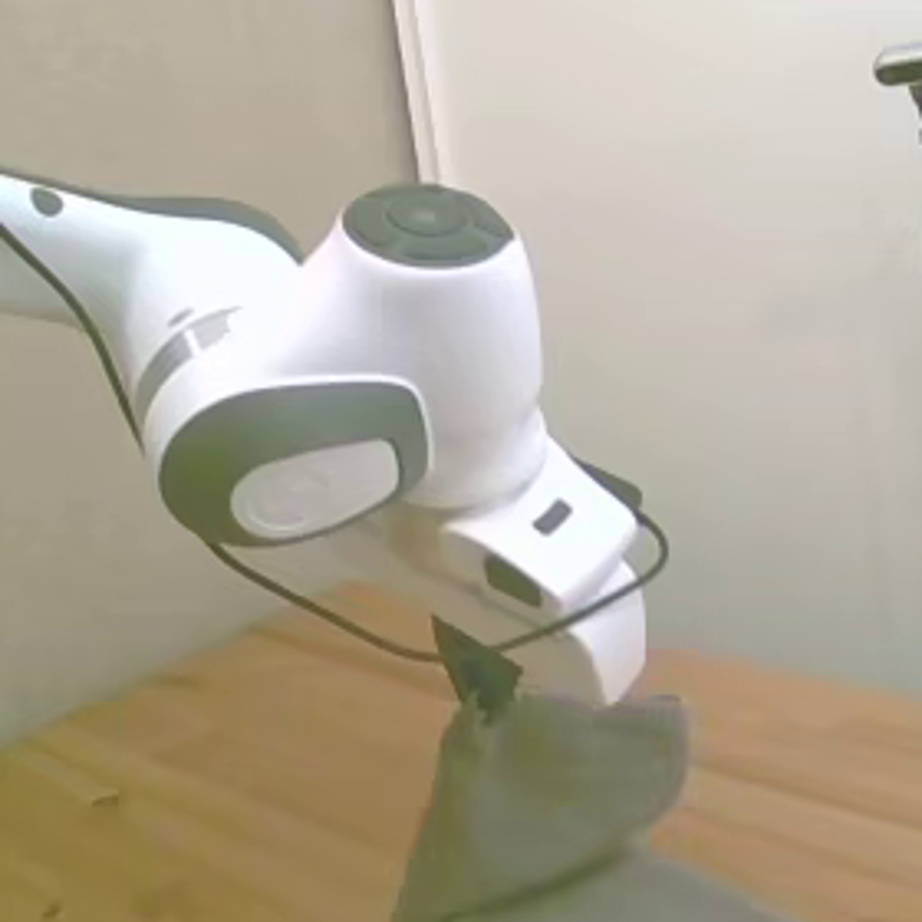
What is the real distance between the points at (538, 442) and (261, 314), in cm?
15.0
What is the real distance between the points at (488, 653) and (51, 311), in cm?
29.2
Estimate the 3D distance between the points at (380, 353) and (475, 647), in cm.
24.3
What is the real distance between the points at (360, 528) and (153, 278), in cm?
19.1
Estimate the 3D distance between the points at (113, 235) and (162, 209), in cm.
3.4
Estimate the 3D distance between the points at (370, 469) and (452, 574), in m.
0.15
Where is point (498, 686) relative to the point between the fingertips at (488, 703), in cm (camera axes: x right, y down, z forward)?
0.7, -1.6, -3.1
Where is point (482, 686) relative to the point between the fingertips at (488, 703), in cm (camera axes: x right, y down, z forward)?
-0.2, -1.6, -3.3
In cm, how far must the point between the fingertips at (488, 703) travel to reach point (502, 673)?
4.7
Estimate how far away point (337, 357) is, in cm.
52.3
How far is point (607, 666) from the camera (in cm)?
63.4
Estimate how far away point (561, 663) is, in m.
0.66
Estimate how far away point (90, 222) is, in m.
0.56
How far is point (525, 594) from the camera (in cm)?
62.0
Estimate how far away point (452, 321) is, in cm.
53.0
